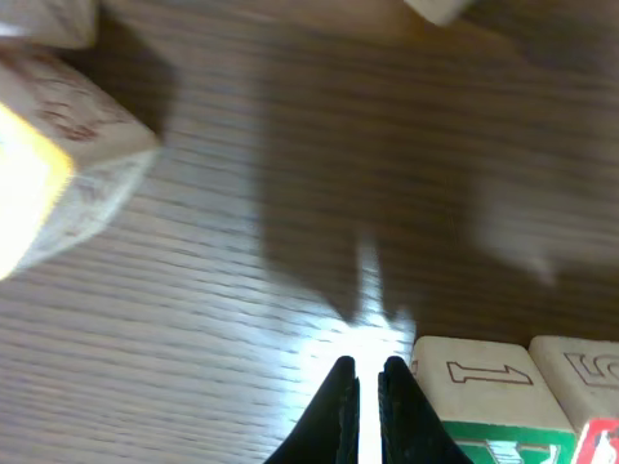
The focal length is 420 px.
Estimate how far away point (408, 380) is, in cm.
7.9
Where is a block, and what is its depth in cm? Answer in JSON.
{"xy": [54, 152], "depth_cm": 6.6}
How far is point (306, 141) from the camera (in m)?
0.095
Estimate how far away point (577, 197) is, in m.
0.098
